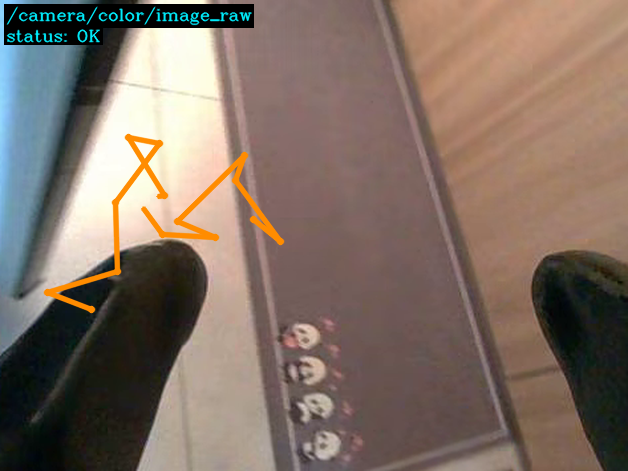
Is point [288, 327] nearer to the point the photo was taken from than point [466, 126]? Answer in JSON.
{"answer": true}
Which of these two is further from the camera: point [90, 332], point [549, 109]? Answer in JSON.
{"answer": "point [549, 109]"}
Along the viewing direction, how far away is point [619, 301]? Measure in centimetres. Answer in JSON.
{"answer_cm": 7.6}
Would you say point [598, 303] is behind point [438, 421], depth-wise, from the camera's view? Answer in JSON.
{"answer": false}
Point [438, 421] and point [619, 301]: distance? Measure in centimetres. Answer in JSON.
{"answer_cm": 88.3}
